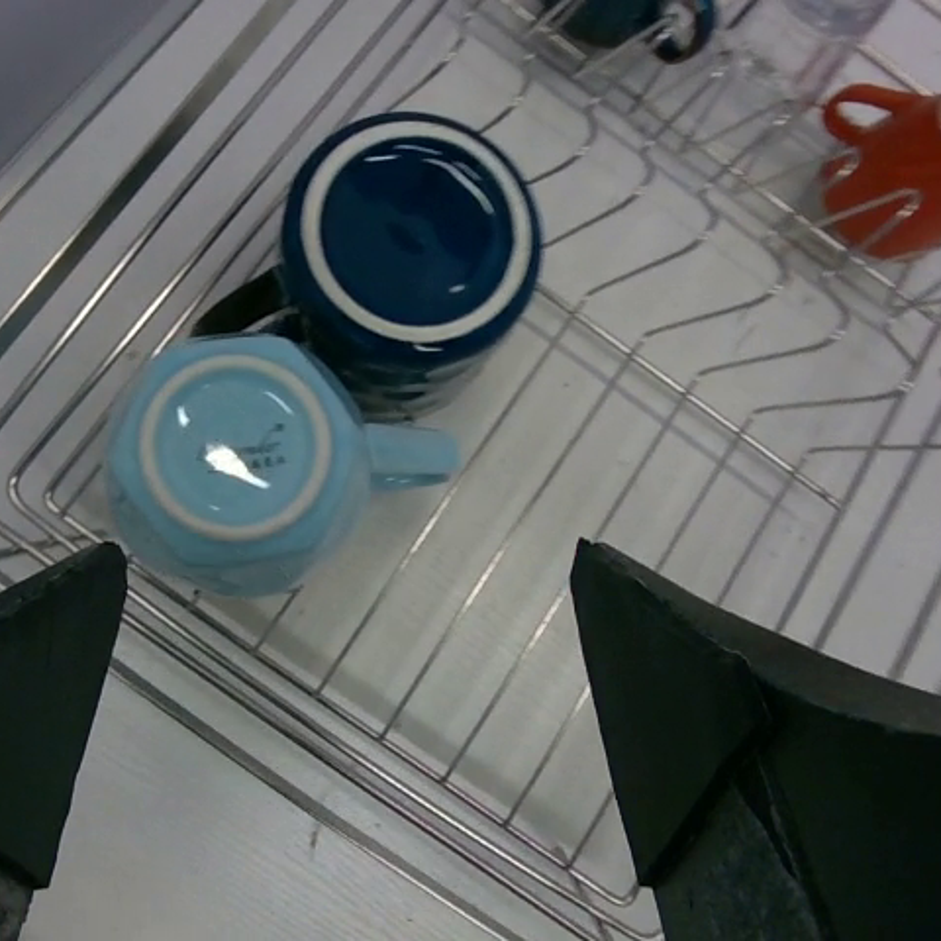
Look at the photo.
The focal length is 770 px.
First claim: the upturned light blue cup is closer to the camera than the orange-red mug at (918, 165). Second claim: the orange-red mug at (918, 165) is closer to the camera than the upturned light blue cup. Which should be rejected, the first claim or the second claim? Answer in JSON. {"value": "the second claim"}
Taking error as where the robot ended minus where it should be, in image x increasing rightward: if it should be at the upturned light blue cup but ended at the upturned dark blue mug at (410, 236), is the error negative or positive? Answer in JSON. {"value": "positive"}
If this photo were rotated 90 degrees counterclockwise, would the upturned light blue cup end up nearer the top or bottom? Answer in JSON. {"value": "bottom"}
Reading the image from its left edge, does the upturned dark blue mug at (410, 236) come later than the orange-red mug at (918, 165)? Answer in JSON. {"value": "no"}
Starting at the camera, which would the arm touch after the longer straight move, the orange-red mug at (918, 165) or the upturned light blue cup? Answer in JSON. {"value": "the orange-red mug"}
